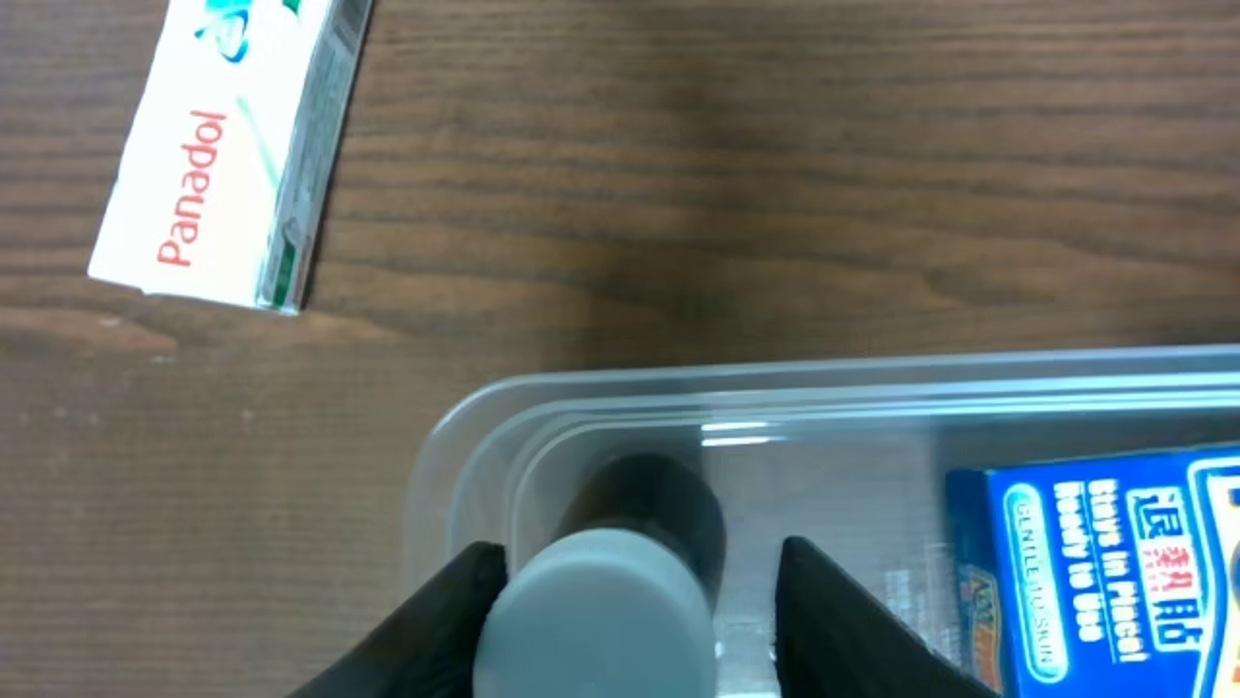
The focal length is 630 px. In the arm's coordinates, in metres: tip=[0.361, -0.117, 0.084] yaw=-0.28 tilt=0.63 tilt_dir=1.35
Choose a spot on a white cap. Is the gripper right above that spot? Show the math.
White cap: at (595, 631)
Spot straight below the gripper: (618, 573)
Offset right in the picture ≈ -0.001 m
Offset up in the picture ≈ -0.002 m
Picture right, in the arm's axes = (cos(yaw), sin(yaw)) = (cos(-0.28), sin(-0.28)) = (0.961, -0.276)
Picture up, in the arm's axes = (-sin(yaw), cos(yaw)) = (0.276, 0.961)
Move = offset right × picture right + offset up × picture up = -0.001 × (0.961, -0.276) + (-0.002) × (0.276, 0.961) = (-0.002, -0.002) m
Goal = tip + move = (0.361, -0.117) + (-0.002, -0.002) = (0.359, -0.119) m
Length of the move = √((-0.002)² + (-0.002)²) = 0.003 m
Lined up (within 0.02 m)? 0.003 < 0.02, so yes
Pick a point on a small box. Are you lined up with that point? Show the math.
Small box: at (1095, 539)
Spot straight below the gripper: (618, 573)
Offset right in the picture ≈ 0.113 m
Offset up in the picture ≈ -0.001 m
Picture right, in the arm's axes = (cos(yaw), sin(yaw)) = (cos(-0.28), sin(-0.28)) = (0.961, -0.276)
Picture up, in the arm's axes = (-sin(yaw), cos(yaw)) = (0.276, 0.961)
Move = offset right × picture right + offset up × picture up = 0.113 × (0.961, -0.276) + (-0.001) × (0.276, 0.961) = (0.108, -0.032) m
Goal = tip + move = (0.361, -0.117) + (0.108, -0.032) = (0.469, -0.149) m
Length of the move = √(0.108² + (-0.032)²) = 0.113 m
Lined up (within 0.02 m)? 0.113 ≥ 0.02, so no
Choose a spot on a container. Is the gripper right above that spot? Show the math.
Container: at (828, 443)
Spot straight below the gripper: (618, 573)
Offset right in the picture ≈ 0.059 m
Offset up in the picture ≈ 0.022 m
Picture right, in the arm's axes = (cos(yaw), sin(yaw)) = (cos(-0.28), sin(-0.28)) = (0.961, -0.276)
Picture up, in the arm's axes = (-sin(yaw), cos(yaw)) = (0.276, 0.961)
Move = offset right × picture right + offset up × picture up = 0.059 × (0.961, -0.276) + 0.022 × (0.276, 0.961) = (0.063, 0.005) m
Goal = tip + move = (0.361, -0.117) + (0.063, 0.005) = (0.424, -0.112) m
Length of the move = √(0.063² + 0.005²) = 0.063 m
Lined up (within 0.02 m)? 0.063 ≥ 0.02, so no
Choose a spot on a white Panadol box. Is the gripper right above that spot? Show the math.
White Panadol box: at (208, 229)
Spot straight below the gripper: (618, 573)
Offset right in the picture ≈ -0.122 m
Offset up in the picture ≈ 0.080 m
Picture right, in the arm's axes = (cos(yaw), sin(yaw)) = (cos(-0.28), sin(-0.28)) = (0.961, -0.276)
Picture up, in the arm's axes = (-sin(yaw), cos(yaw)) = (0.276, 0.961)
Move = offset right × picture right + offset up × picture up = -0.122 × (0.961, -0.276) + 0.080 × (0.276, 0.961) = (-0.095, 0.111) m
Goal = tip + move = (0.361, -0.117) + (-0.095, 0.111) = (0.266, -0.006) m
Length of the move = √((-0.095)² + 0.111²) = 0.146 m
Lined up (within 0.02 m)? 0.146 ≥ 0.02, so no
